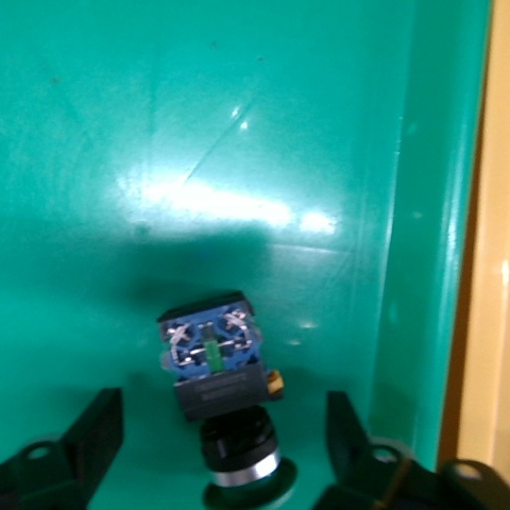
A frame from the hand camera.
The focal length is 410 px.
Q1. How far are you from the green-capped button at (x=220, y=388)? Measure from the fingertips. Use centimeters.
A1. 2.0 cm

